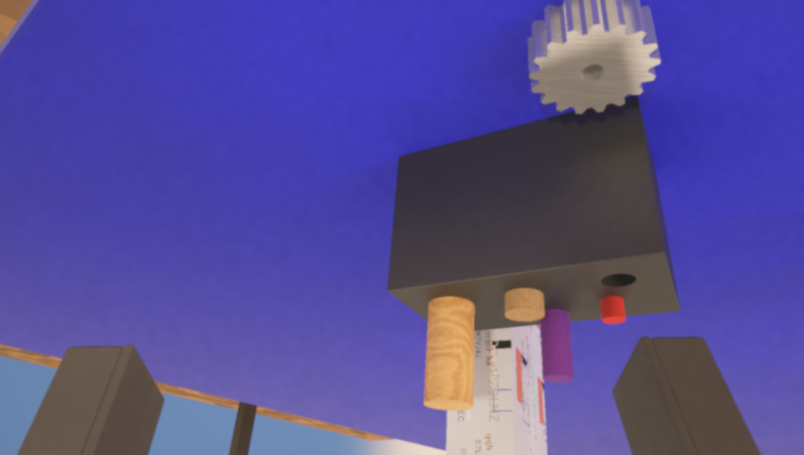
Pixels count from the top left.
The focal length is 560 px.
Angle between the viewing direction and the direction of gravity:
62°
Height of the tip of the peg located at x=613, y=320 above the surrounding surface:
1.0 centimetres
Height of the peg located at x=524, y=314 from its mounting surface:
1.0 centimetres
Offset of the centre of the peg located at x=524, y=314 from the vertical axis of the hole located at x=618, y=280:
4.3 centimetres
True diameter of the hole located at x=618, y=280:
1.4 centimetres
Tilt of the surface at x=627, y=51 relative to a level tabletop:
0°
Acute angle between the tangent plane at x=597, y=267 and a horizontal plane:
1°
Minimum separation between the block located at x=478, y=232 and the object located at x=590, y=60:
1.9 centimetres
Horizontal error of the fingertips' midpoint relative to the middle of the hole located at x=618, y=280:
13.5 centimetres
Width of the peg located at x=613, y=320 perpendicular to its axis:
1.0 centimetres
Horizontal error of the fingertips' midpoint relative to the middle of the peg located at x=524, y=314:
13.6 centimetres
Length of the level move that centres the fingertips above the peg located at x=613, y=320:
15.6 centimetres
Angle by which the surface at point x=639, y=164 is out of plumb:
0°
